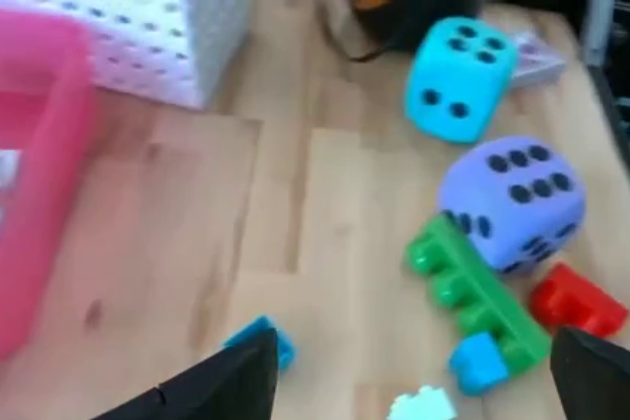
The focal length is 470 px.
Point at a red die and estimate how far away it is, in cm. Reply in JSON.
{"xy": [568, 302], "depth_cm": 34.1}
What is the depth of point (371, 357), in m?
0.32
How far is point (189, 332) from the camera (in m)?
0.31
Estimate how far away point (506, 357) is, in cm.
31.4
